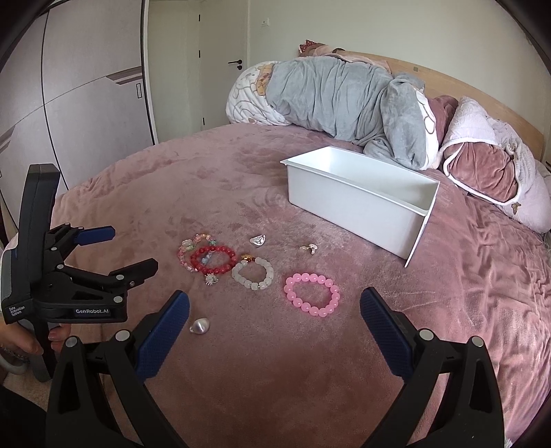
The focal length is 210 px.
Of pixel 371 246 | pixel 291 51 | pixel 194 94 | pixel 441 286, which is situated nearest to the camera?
pixel 441 286

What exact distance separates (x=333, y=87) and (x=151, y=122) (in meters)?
1.585

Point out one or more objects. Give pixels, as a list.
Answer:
- pink bracelet (312, 294)

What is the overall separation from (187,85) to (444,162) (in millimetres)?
2731

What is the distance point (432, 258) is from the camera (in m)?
0.300

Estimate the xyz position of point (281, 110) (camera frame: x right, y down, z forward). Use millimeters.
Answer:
(30, -590, 933)

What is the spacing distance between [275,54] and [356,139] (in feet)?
4.182

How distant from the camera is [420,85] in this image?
2.452ft

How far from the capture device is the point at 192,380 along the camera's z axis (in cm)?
18.0

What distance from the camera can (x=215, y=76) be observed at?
189.0 centimetres

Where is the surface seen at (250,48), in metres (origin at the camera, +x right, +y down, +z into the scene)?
(-0.238, -1.722, 1.459)

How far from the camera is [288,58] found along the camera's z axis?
133.3 centimetres

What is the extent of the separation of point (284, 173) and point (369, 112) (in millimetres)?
495

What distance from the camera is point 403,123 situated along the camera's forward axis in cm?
56.4

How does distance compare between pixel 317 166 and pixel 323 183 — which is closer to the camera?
pixel 323 183

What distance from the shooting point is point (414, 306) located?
0.741 feet

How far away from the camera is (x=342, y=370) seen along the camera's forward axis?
7.35 inches

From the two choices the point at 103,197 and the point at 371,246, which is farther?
the point at 103,197
